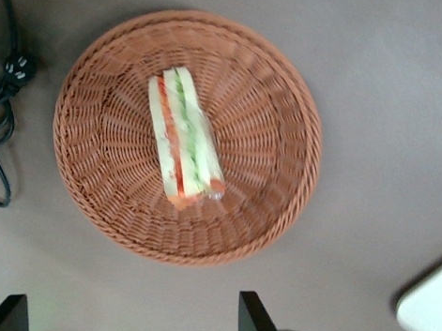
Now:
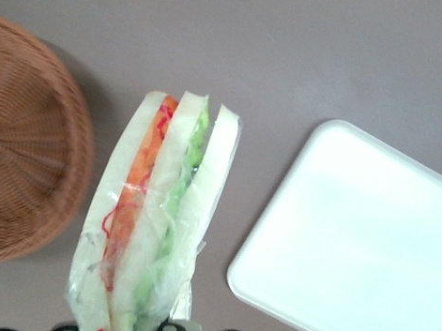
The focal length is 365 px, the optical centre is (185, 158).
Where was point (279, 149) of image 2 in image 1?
out of view
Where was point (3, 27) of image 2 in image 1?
[259, 45]
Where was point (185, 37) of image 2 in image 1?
[436, 72]
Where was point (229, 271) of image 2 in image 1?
[399, 302]
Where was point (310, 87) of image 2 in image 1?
out of view
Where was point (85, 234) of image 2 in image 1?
moved
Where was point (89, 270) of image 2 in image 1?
moved
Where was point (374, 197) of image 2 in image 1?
out of view
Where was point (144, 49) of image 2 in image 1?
[386, 77]
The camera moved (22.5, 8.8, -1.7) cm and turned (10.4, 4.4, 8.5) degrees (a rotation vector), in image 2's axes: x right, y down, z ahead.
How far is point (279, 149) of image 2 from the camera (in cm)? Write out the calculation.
In image 1: out of view, so can't triangulate
Depth ~ 45.4 cm
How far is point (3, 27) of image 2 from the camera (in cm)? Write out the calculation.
In image 1: (259, 45)
Lens distortion: small
Without the rotation = (259, 45) rotated by (-10.4, -4.4, -8.5) degrees = (216, 108)
Parallax in x = 216 - 3 = 213 px
Pixels from centre = 216 - 185 = 31 px
Depth = (focal length * move right - pixels from centre * move ahead) / parallax = (365 * 22.5 - 31 * (-1.7)) / 213 = (8212.5 - (-52.7)) / 213 = 8265.2 / 213 = 38.8 cm
